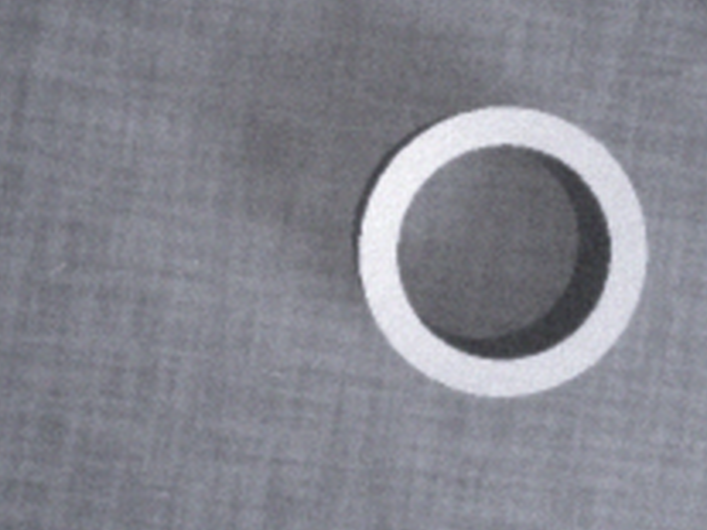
Distance between pixel [192, 203] and pixel [42, 145] please
In mm, please.
60mm
Need depth of pixel [192, 203] from the camera. In mm, please.
464mm
Checking: how far is pixel [42, 145] from my camera right now (mm)?
459mm
I'd like the distance from the camera to pixel [524, 463]. In mm, please.
482mm
